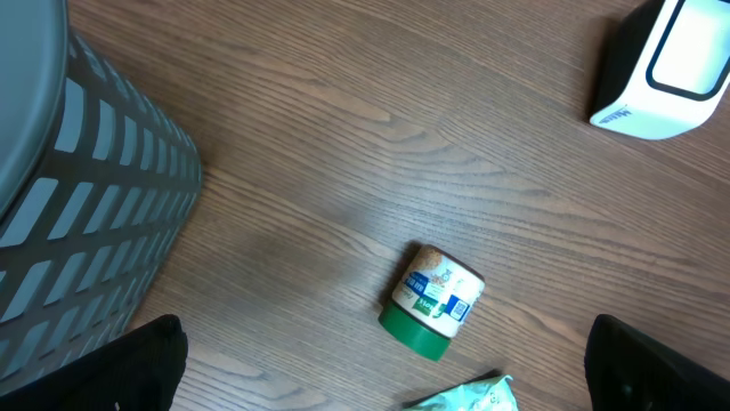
What is the depth gap between the gripper fingertips and the grey basket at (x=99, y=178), along the approach direction only, in inches? No need to be exact. Digits only. 3
What would it take, sideways and vertically, for the arm to point at the grey basket, in inches? No need to be exact. Digits only. Use signs: + is left and up. 4, 1
